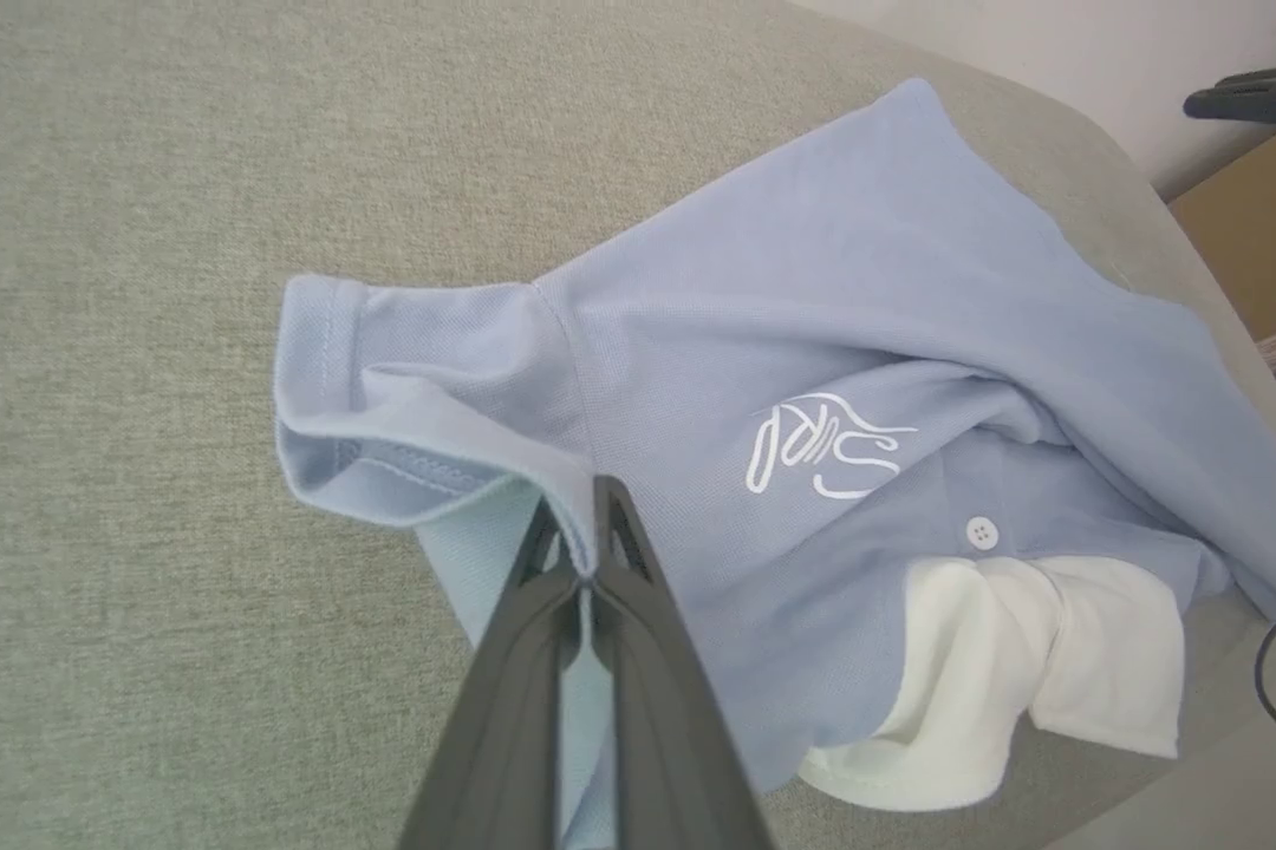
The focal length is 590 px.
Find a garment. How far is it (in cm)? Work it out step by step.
Position in the image: (853, 373)
Endpoints: (700, 188), (875, 731)
Apparent span = sqrt((875 - 700)^2 + (731 - 188)^2) = 571 px
True span ≈ 18.9 cm
Distance from the camera = focal length * true span / apparent span = 590 * 18.9 / 571 = 19.5 cm
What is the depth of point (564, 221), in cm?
20.7
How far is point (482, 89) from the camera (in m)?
0.224
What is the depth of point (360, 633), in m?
0.144
